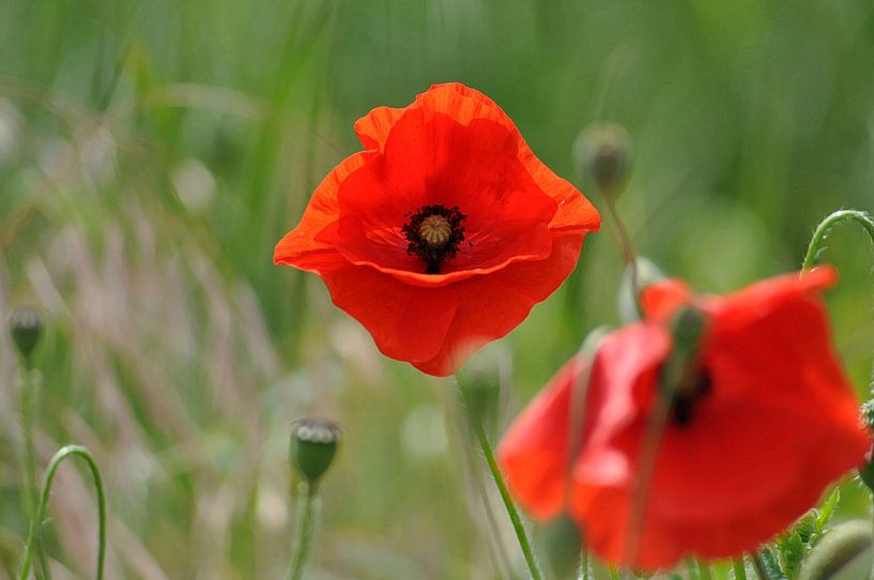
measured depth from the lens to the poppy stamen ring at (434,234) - 519 mm
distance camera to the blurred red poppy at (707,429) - 413 mm
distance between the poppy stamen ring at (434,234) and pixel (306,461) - 76 mm
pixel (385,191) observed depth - 515 mm
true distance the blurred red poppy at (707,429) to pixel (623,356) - 32 mm
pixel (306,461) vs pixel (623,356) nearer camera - Pixel (623,356)
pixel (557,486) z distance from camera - 401 mm
